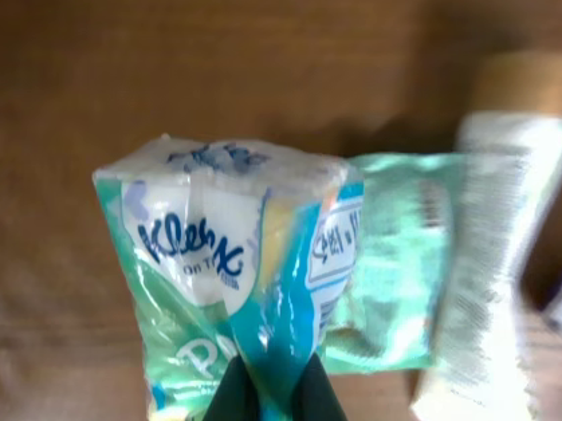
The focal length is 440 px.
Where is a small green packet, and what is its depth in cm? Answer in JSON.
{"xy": [378, 329], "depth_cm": 21.7}
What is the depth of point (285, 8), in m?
0.223
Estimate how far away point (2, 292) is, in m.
0.255
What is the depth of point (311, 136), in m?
0.237
